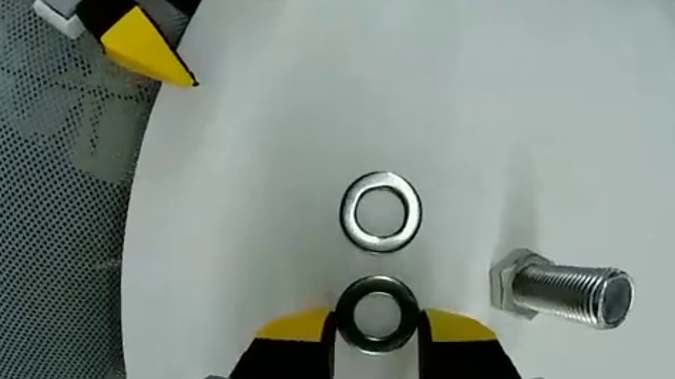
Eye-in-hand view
(1) Rotating the picture 90 degrees counterclockwise, which would sit farther right, the washer @ <398, 185> or the thin bolt @ <594, 297>?
Solution: the thin bolt
(2) Scanning the photo from top to bottom, which of the washer @ <398, 185> or the thin bolt @ <594, 297> would you reach last?
Solution: the thin bolt
(3) If the thin bolt @ <594, 297> were shoved straight toward the washer @ <398, 185>, which way would it slide in the camera's view, left or right?
Solution: left
(4) In which direction, leftward or rightward from the camera, would a sideways sweep of the thin bolt @ <594, 297> bring it into contact with the washer @ <398, 185>?
Solution: leftward
